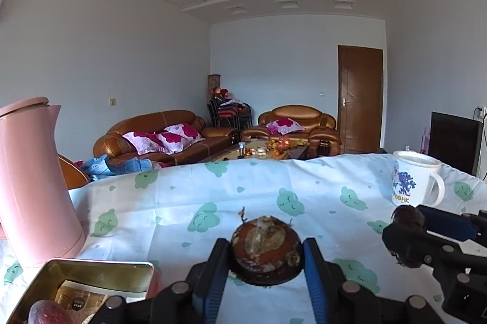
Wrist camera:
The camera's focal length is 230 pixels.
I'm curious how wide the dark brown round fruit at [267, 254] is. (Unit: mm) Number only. 36
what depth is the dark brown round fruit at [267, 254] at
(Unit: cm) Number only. 10.5
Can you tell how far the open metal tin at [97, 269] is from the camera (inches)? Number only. 6.8
